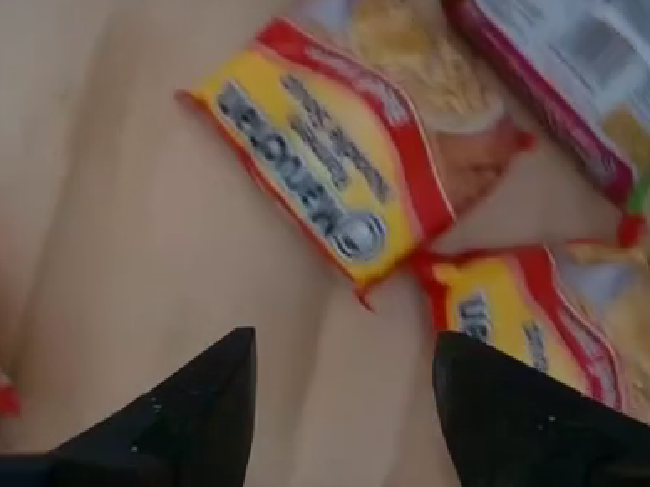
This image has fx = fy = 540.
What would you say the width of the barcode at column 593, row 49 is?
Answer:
1.0 inches
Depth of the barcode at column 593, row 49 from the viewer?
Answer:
9.7 inches
